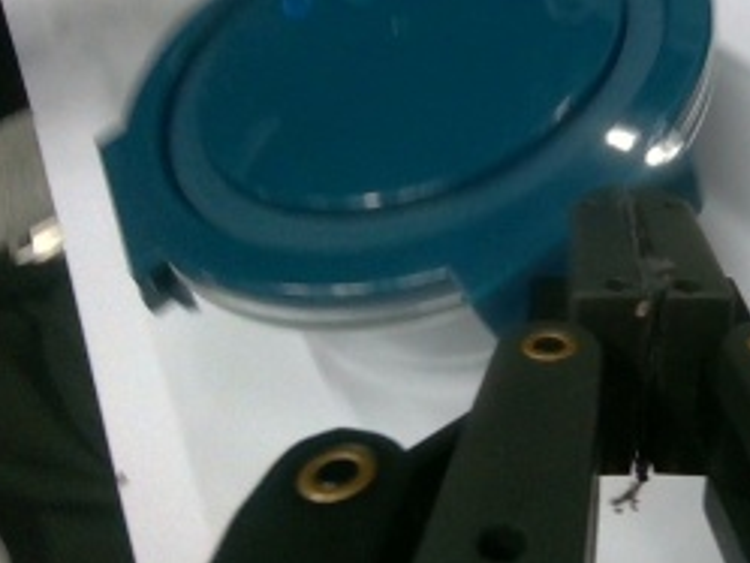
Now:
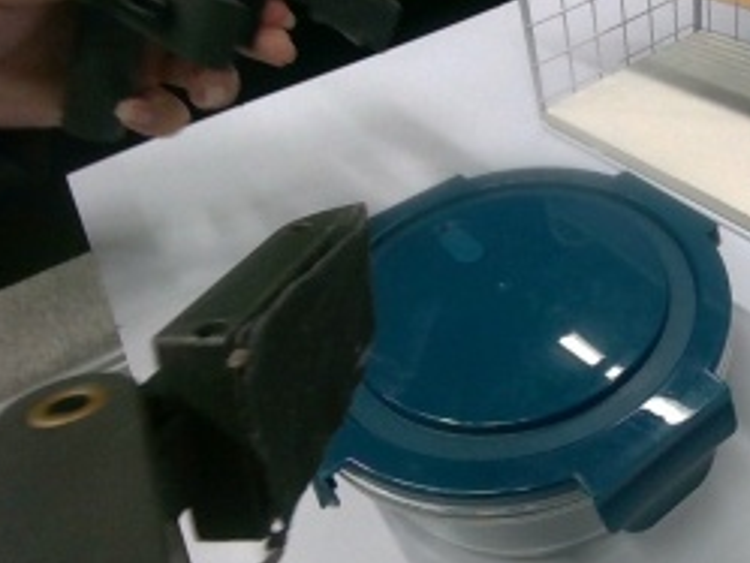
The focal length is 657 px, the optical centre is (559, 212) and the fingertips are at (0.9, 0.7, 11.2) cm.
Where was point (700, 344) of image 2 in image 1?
[656, 93]
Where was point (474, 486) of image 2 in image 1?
[327, 282]
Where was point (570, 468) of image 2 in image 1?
[445, 259]
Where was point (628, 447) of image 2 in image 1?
[522, 228]
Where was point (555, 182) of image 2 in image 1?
out of view
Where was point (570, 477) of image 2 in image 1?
[443, 272]
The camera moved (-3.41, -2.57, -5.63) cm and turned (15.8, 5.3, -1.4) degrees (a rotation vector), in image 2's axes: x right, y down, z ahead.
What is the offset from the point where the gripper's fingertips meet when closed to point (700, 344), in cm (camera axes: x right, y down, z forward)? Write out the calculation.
Same point in image 1: (656, 93)
Lens distortion: small
With the camera's turn undone = (656, 93) rotated by (-15.8, -5.3, 1.4) degrees = (594, 278)
Parallax in x = 594 − 700 = -106 px
Pixels from centre = 594 − 559 = 35 px
Depth = (focal length × move right − pixels from centre × move ahead) ÷ parallax = (657 × (-3.41) − 35 × (-5.63)) ÷ (-106) = (-2240.37 − (-197.05)) ÷ (-106) = -2043.32 ÷ (-106) = 19.3 cm
Right of the camera = (x − centre x) × depth ÷ focal length = (700 − 559) × 19.3 ÷ 657 = 4.1 cm
Down from the camera = (y − centre y) × depth ÷ focal length = (344 − 212) × 19.3 ÷ 657 = 3.9 cm
From the fingertips = (right, down, depth) − fingertips = (4.1, 3.9, 19.3) − (0.9, 0.7, 11.2) = (3.2, 3.2, 8.1) cm
Between the fingers? no
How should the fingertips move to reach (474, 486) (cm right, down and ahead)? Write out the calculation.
Same point in image 1: (327, 282)
Lens distortion: small
With the camera's turn undone = (327, 282) rotated by (-15.8, -5.3, 1.4) degrees = (232, 476)
Parallax in x = 232 − 474 = -242 px
Pixels from centre = 232 − 559 = -327 px
Depth = (focal length × move right − pixels from centre × move ahead) ÷ parallax = (657 × (-3.41) − (-327) × (-5.63)) ÷ (-242) = (-2240.37 − 1841.01) ÷ (-242) = -4081.38 ÷ (-242) = 16.9 cm
Right of the camera = (x − centre x) × depth ÷ focal length = (474 − 559) × 16.9 ÷ 657 = -2.2 cm
Down from the camera = (y − centre y) × depth ÷ focal length = (486 − 212) × 16.9 ÷ 657 = 7.0 cm
From the fingertips = (right, down, depth) − fingertips = (-2.2, 7.0, 16.9) − (0.9, 0.7, 11.2) = (-3.1, 6.3, 5.7) cm
Between the fingers? no
